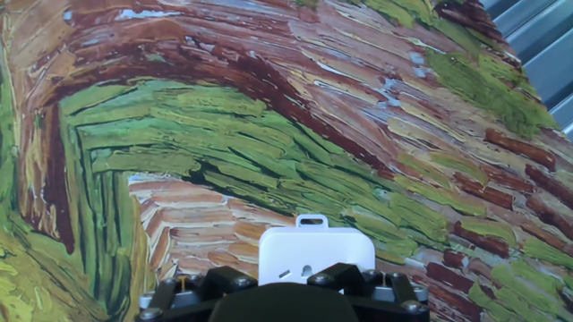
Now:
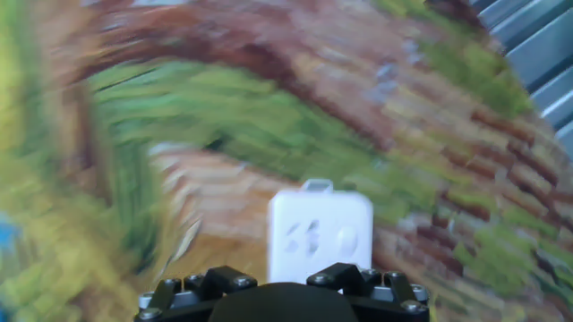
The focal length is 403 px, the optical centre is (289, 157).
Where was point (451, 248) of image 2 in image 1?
[466, 289]
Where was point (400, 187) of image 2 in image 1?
[406, 219]
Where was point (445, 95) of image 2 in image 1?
[455, 114]
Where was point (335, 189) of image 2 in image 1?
[330, 225]
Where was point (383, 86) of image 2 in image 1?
[385, 105]
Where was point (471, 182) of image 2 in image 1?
[486, 213]
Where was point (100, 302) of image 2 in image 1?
out of view
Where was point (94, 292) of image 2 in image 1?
out of view
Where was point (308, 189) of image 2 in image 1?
[300, 225]
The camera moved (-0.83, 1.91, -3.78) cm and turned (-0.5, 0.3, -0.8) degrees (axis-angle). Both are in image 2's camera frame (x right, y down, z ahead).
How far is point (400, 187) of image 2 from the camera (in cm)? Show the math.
Match in image 1: (406, 219)
Lens distortion: small
Corrected for the turn = (406, 219) rotated by (0.5, -0.3, 0.8) degrees = (403, 217)
Disparity in y = 217 - 187 = 30 px
Pixels from centre = 217 - 157 = 60 px
Depth = (focal length × move down - pixels from centre × move ahead) / disparity = (403 × 1.91 - 60 × (-3.78)) / 30 = (769.73 - (-226.8)) / 30 = 996.53 / 30 = 33.2 cm
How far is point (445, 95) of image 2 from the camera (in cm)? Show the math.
Match in image 1: (455, 114)
Lens distortion: small
Corrected for the turn = (455, 114) rotated by (0.5, -0.3, 0.8) degrees = (453, 113)
Disparity in y = 113 - 95 = 18 px
Pixels from centre = 113 - 157 = -44 px
Depth = (focal length × move down - pixels from centre × move ahead) / disparity = (403 × 1.91 - (-44) × (-3.78)) / 18 = (769.73 - 166.32) / 18 = 603.41 / 18 = 33.5 cm
